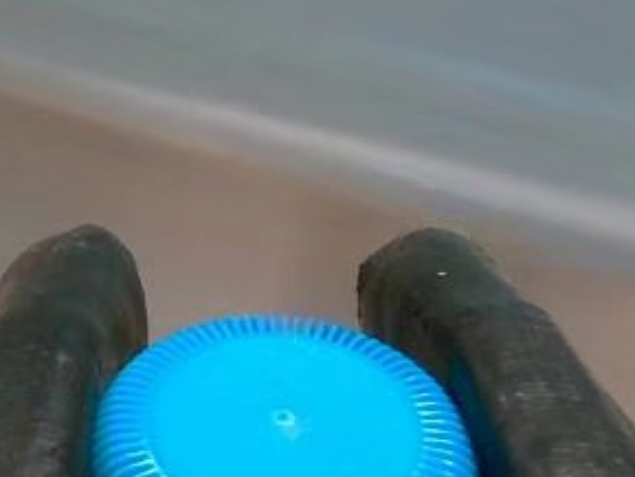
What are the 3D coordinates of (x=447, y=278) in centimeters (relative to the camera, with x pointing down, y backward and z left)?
(0.4, -8.6, -1.2)

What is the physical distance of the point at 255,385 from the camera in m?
0.071

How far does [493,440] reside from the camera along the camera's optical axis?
0.225 feet

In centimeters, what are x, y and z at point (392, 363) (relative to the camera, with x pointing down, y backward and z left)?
(1.0, -7.5, -0.6)

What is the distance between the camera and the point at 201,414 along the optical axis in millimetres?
68

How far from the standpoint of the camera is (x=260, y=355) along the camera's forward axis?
75 millimetres

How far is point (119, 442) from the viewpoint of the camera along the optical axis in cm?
6.5

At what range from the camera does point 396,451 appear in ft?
0.221

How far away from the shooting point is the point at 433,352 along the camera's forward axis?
3.18 inches

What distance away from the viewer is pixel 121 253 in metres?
0.091

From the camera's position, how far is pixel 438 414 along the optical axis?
0.071m

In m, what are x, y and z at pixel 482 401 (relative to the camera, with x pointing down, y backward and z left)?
(0.013, -0.072, -0.012)
